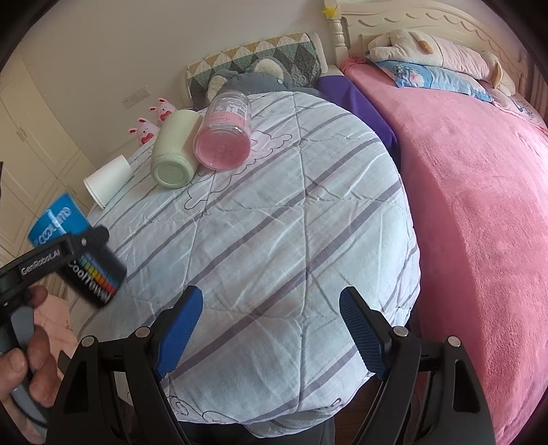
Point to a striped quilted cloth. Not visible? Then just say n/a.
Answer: column 281, row 239
